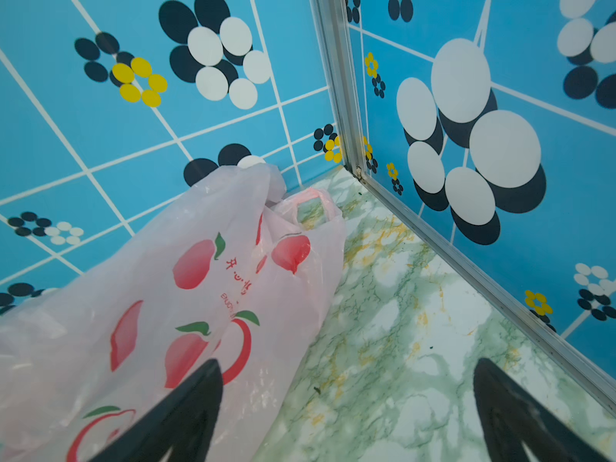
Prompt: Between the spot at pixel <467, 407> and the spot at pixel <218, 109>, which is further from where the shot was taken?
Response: The spot at pixel <218, 109>.

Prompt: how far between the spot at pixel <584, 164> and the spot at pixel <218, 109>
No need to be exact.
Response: Roughly 463 millimeters.

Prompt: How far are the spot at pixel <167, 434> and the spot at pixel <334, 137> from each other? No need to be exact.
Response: Roughly 535 millimeters.

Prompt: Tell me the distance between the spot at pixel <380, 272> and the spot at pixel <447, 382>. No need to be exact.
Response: Roughly 136 millimeters.

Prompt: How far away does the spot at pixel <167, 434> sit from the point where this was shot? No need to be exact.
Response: Roughly 80 millimeters.

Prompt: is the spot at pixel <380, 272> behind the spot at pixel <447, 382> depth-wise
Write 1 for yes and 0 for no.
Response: 1

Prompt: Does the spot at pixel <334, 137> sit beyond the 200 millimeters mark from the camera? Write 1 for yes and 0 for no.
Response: 1

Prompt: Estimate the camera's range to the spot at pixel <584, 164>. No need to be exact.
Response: Roughly 190 millimeters.

